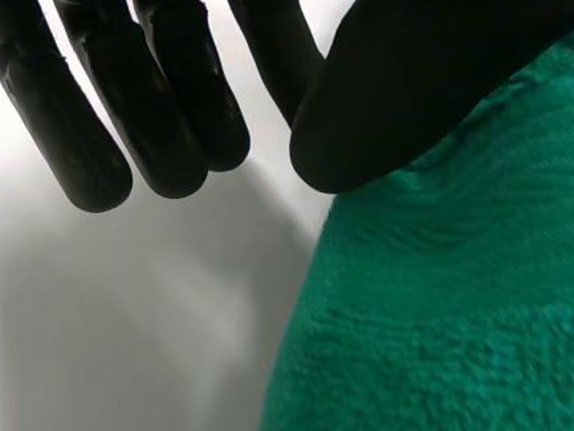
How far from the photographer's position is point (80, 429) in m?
0.183

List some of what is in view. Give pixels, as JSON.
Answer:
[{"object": "towel", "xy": [473, 344]}]

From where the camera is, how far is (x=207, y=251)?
23.0 centimetres

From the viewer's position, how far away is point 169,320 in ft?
0.686

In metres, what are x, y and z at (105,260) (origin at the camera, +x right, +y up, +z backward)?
(-0.080, -0.020, -0.224)

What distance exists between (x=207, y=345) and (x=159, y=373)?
0.069 ft

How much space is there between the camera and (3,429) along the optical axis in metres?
0.182

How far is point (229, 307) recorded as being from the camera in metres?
0.215

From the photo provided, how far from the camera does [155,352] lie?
7.92 inches

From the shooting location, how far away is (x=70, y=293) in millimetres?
214

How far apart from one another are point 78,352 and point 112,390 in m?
0.022

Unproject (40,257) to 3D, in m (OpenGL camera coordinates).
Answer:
(-0.110, -0.019, -0.223)

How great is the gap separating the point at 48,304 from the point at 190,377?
6.9cm

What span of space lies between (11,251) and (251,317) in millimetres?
113

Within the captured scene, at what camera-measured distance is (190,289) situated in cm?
21.8
